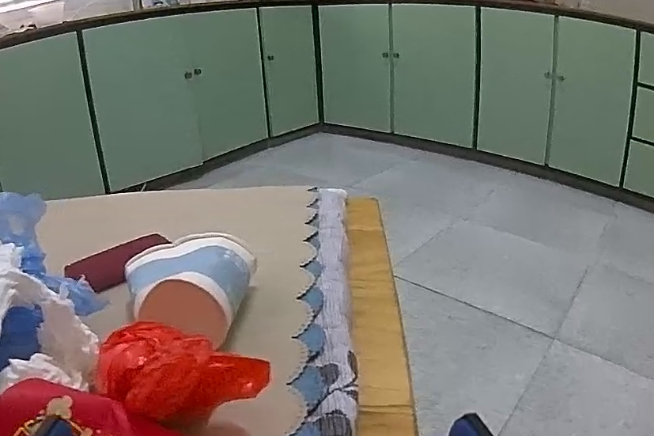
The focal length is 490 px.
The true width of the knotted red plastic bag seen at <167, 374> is 3.8 cm.
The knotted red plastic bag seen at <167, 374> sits 18.8 cm from the camera.
